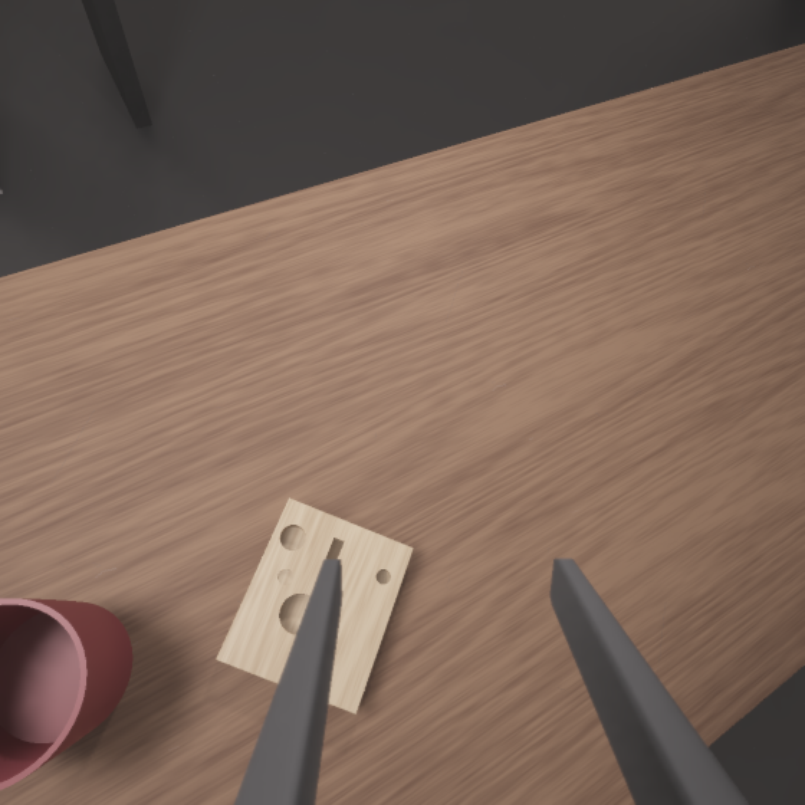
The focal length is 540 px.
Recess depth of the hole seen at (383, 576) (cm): 1.3 centimeters
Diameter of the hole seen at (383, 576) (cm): 1.2 centimeters
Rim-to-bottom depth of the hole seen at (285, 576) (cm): 0.4 centimeters
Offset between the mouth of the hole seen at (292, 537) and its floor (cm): 1.4 centimeters
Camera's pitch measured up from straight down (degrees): 22 degrees
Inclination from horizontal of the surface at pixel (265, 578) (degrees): 0 degrees
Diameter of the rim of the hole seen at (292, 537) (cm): 2.0 centimeters
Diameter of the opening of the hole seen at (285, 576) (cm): 1.2 centimeters
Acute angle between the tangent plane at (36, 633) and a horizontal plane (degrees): 0 degrees
